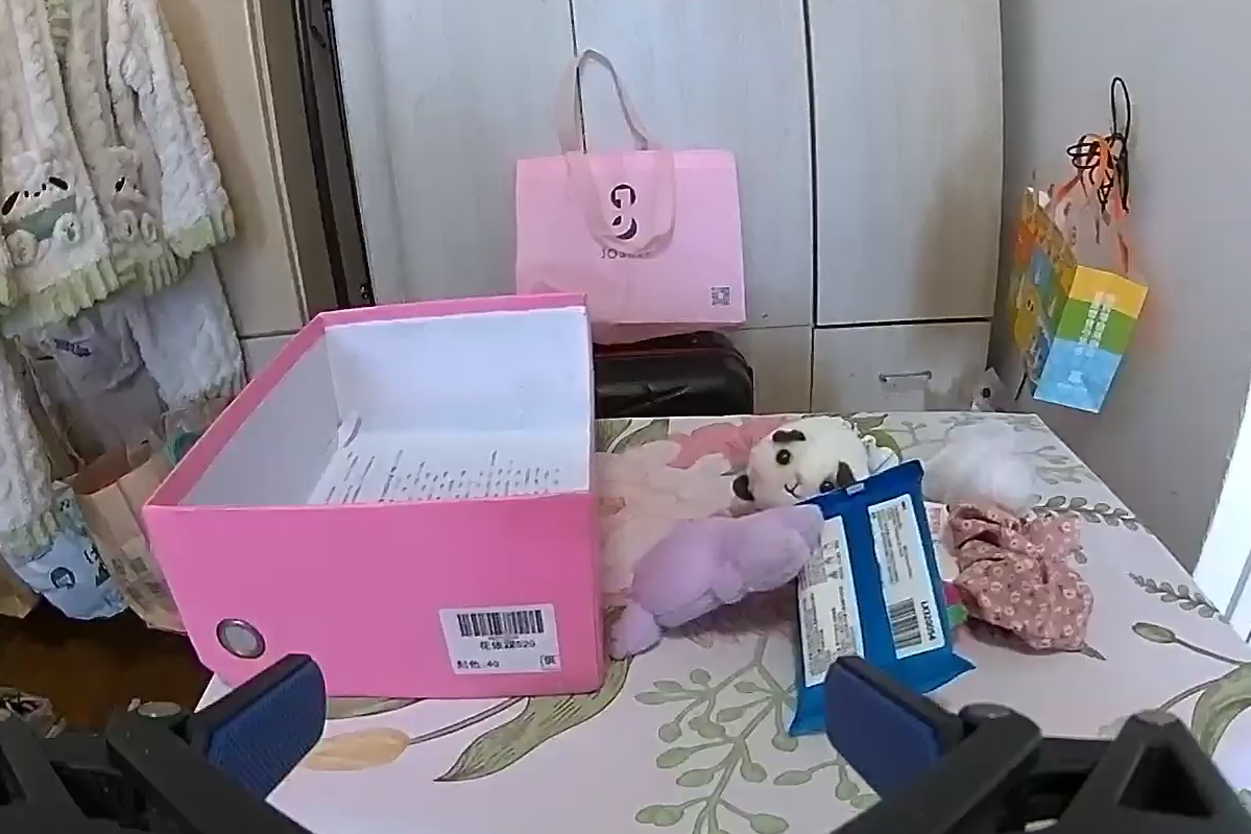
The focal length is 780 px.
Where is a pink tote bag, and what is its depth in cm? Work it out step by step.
Pixel: (641, 229)
Edges: (516, 195), (738, 195)
Span in the image = 738 - 516 = 222 px
Physical span ~ 31.1 cm
Depth = focal length * physical span / span in the image = 780 * 31.1 / 222 = 109.3 cm
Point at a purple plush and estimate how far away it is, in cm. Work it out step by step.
Pixel: (704, 564)
Edges: (625, 606), (820, 512)
Span in the image = sqrt((820 - 625)**2 + (606 - 512)**2) = 216 px
Physical span ~ 10.5 cm
Depth = focal length * physical span / span in the image = 780 * 10.5 / 216 = 37.9 cm
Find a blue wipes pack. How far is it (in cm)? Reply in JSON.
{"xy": [872, 596], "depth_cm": 33.2}
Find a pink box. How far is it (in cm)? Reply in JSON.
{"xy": [391, 507], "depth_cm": 30.4}
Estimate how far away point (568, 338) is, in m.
0.562
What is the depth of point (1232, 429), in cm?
59.9
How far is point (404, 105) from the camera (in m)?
1.054
